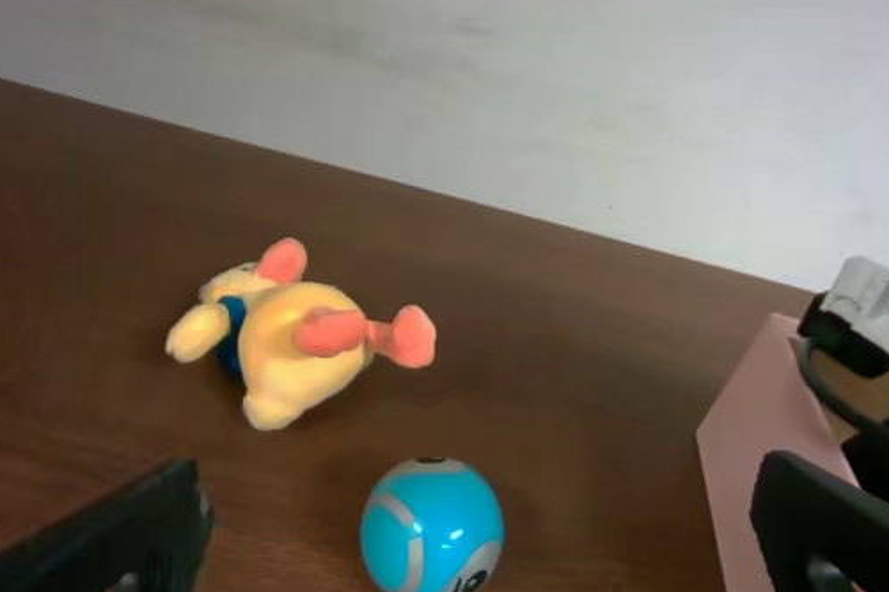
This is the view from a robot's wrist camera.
Is the blue ball the wrong answer to 'which is more to the right in this image, the blue ball or the yellow plush toy?'
Answer: No.
Suppose the gripper picks items starting from the bottom of the frame and working up. Which of the yellow plush toy or the blue ball does it pick first?
Answer: The blue ball.
Which of the blue ball or the yellow plush toy would a right-to-left scan of the image pass over first?
Answer: The blue ball.
